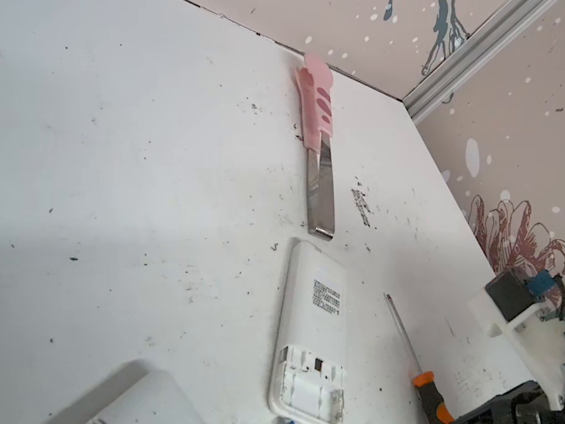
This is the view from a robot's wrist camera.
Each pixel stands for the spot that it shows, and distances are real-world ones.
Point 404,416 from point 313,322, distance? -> 117 millimeters
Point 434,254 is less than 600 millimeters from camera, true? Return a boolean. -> True
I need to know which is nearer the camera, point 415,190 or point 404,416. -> Point 404,416 is closer to the camera.
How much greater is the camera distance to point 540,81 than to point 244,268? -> 320 millimeters farther.
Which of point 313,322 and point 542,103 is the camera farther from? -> Point 542,103 sits farther back.
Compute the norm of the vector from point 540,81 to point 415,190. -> My estimate is 294 millimeters.
